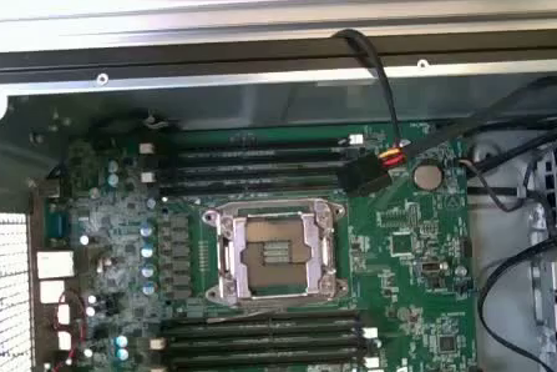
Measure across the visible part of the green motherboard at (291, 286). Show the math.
Real span ≈ 28.5 cm
Opposite edges: (81, 296), (470, 278)
Span in the image = √((470 - 81)² + (296 - 278)²) = 389 px
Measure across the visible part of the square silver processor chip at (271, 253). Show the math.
Real span ≈ 8.4 cm
Opposite edges: (218, 255), (334, 251)
Span in the image = √((334 - 218)² + (255 - 251)²) = 116 px
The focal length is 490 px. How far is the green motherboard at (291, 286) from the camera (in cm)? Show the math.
Distance = focal length × real span / span in the image = 490 × 28.5 / 389 = 35.9 cm
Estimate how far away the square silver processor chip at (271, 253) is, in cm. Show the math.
Distance = focal length × real span / span in the image = 490 × 8.4 / 116 = 35.5 cm
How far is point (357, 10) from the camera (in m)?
0.378
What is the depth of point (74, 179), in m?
0.362
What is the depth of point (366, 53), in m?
0.207
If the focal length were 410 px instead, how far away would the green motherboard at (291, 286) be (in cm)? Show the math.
Distance = focal length × real span / span in the image = 410 × 28.5 / 389 = 30.0 cm
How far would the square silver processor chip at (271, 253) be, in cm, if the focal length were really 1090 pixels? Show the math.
Distance = focal length × real span / span in the image = 1090 × 8.4 / 116 = 78.9 cm
